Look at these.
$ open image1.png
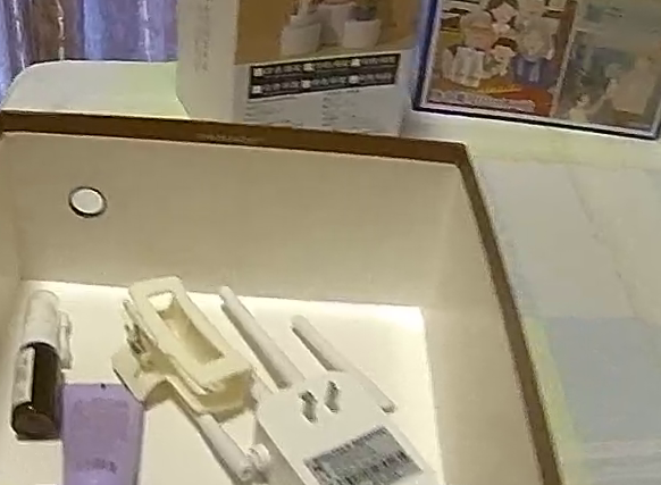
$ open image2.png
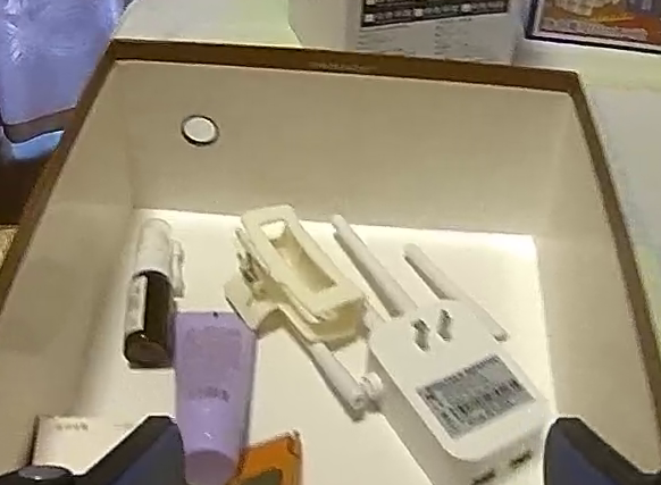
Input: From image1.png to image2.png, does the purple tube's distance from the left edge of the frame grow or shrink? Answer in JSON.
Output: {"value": "grow"}
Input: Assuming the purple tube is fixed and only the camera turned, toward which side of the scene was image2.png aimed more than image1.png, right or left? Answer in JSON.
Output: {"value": "left"}
